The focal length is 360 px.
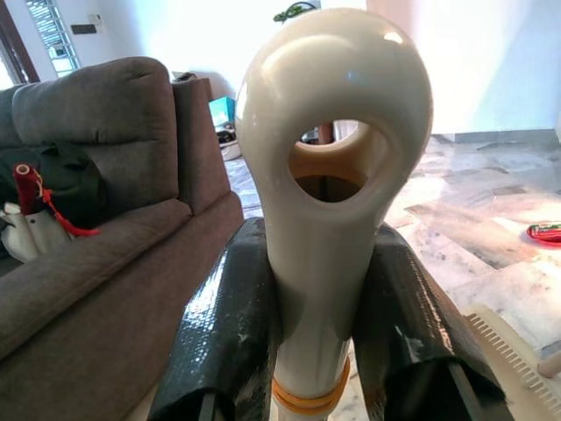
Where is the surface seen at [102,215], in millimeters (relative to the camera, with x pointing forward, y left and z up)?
(906, 464, -14)

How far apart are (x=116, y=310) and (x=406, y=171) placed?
0.91m

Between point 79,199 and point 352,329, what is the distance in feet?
3.06

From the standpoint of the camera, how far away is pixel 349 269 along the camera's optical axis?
0.215 ft

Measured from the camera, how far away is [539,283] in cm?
114.0

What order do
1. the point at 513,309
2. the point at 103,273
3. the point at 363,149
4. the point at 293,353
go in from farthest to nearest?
the point at 513,309, the point at 103,273, the point at 293,353, the point at 363,149

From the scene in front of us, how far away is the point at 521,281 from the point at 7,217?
1.51m

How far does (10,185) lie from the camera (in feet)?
2.93

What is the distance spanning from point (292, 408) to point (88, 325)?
0.86 metres

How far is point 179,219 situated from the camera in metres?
0.96

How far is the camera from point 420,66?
0.220ft

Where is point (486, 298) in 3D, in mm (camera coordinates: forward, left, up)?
(1124, -641, -281)

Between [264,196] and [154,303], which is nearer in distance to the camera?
[264,196]

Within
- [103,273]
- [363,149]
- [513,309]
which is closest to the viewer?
[363,149]

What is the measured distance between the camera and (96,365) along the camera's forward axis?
81.8 cm

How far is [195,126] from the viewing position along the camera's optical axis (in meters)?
1.00

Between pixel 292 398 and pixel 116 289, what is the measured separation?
0.84m

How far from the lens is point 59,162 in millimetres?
924

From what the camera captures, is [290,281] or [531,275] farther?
[531,275]

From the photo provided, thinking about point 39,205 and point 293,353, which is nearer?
point 293,353

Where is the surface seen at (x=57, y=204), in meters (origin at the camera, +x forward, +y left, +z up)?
(0.846, 0.540, 0.012)

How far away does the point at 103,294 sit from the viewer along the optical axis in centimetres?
82.0

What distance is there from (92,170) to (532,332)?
1.25 meters
